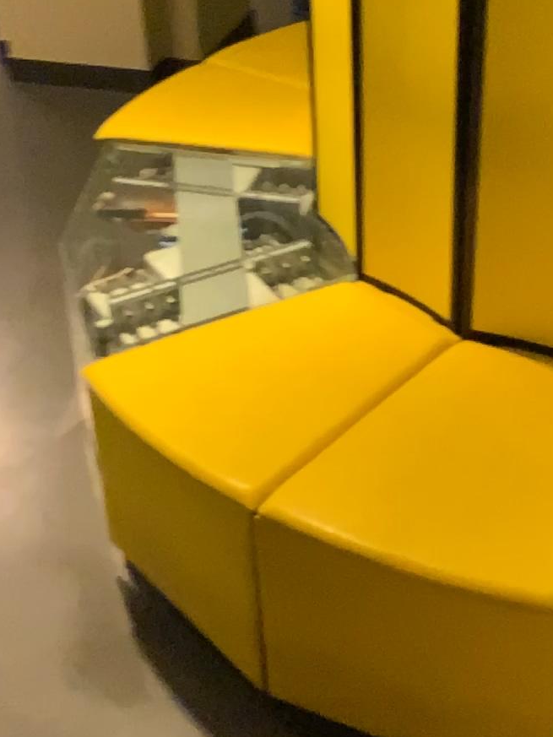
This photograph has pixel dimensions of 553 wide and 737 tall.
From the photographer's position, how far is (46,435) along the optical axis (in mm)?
3108

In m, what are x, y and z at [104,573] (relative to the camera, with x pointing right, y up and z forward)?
(-0.34, -0.41, 2.73)

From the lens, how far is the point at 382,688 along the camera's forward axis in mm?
2180

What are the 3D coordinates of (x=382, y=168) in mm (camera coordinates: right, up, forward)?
(196, 368, 2469)

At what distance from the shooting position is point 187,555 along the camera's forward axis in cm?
235

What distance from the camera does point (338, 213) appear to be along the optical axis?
270 cm

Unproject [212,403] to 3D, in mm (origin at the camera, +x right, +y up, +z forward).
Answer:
(-111, -58, 2339)

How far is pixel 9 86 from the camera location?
15.9ft

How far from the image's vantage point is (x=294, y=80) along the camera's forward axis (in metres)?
3.35

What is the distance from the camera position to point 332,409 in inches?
90.7

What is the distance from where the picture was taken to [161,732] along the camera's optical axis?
2.40 m

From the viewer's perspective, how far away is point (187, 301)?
8.86ft
